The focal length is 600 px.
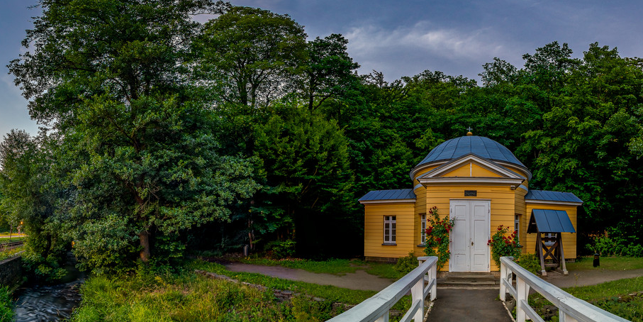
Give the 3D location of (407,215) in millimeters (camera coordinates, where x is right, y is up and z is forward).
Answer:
(3291, -2030, 21953)

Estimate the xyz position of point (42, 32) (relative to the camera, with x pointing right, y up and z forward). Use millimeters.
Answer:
(-8343, 3859, 22543)

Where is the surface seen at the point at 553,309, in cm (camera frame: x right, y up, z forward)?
(454, -290, 1086)

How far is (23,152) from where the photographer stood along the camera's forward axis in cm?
2520

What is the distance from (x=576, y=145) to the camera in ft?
87.5

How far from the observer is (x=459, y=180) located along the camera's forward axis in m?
17.9

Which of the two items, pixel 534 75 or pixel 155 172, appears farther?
pixel 534 75

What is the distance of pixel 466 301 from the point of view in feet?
33.3

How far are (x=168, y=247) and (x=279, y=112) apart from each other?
1069cm

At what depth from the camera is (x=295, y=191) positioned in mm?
25286

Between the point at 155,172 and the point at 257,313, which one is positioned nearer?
the point at 257,313

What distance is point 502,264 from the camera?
1087 centimetres

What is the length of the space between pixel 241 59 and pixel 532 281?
87.7ft

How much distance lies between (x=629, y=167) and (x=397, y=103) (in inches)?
533

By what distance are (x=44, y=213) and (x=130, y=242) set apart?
17.3 feet

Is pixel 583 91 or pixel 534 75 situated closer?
pixel 583 91

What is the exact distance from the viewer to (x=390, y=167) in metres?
29.3

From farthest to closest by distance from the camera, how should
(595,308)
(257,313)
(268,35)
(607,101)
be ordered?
1. (268,35)
2. (607,101)
3. (257,313)
4. (595,308)

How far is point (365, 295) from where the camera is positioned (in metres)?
13.2

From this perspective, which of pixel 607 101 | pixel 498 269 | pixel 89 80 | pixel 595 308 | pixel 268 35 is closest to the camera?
pixel 595 308

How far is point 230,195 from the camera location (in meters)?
20.0

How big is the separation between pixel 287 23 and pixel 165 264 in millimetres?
16106

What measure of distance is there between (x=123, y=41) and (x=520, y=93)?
1991 centimetres
